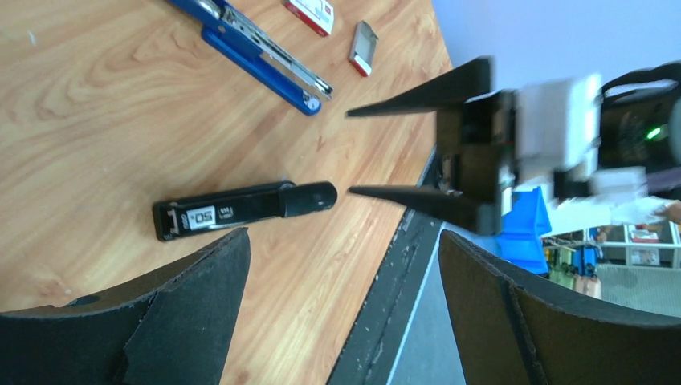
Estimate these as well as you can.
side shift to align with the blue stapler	3.8 inches to the left
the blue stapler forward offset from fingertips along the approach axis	8.8 inches
